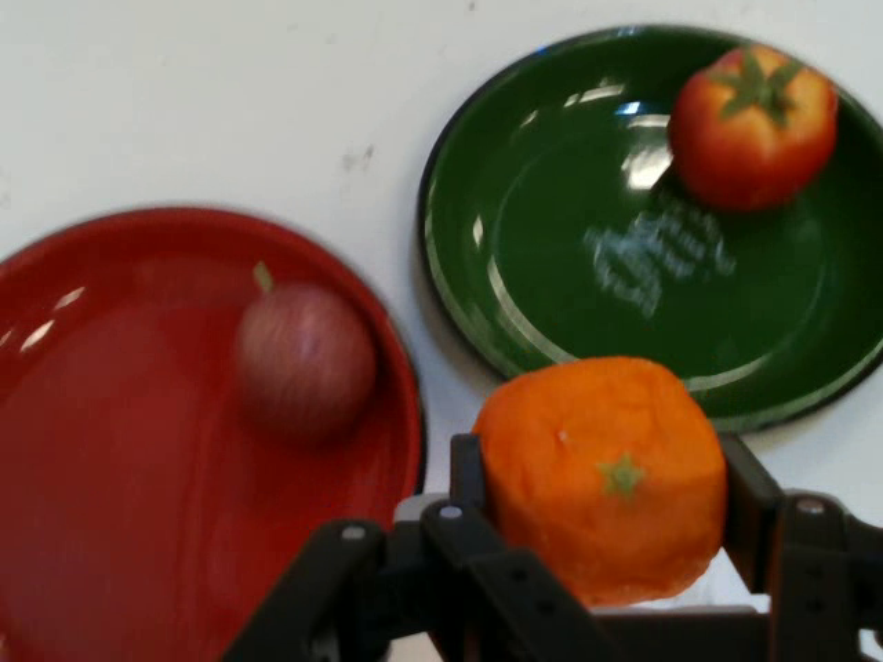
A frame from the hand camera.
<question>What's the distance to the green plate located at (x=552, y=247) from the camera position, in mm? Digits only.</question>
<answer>412</answer>
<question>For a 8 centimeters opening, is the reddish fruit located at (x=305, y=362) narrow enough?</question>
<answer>Yes.</answer>
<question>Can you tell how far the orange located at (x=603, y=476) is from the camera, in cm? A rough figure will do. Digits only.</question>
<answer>15</answer>
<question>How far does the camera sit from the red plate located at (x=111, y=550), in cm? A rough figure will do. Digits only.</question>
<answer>37</answer>
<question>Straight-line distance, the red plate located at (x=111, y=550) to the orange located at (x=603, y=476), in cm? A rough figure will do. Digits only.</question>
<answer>28</answer>
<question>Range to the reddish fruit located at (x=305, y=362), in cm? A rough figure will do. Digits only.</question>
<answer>34</answer>
